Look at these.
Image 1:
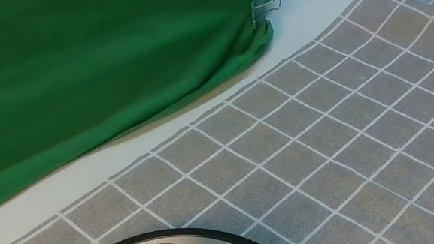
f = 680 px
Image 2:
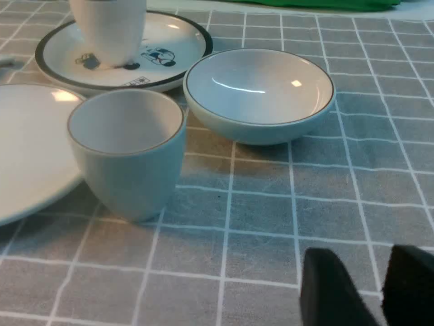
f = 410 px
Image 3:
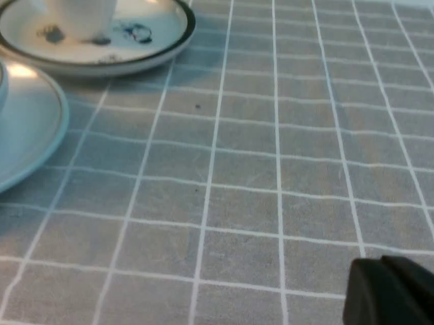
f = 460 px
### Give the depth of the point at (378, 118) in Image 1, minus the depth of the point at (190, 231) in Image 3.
34.1 cm

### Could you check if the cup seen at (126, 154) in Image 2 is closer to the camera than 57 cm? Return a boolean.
true

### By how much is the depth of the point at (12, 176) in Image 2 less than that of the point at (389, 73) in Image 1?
36.8 cm

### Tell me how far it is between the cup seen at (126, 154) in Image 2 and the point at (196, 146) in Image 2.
12.2 cm

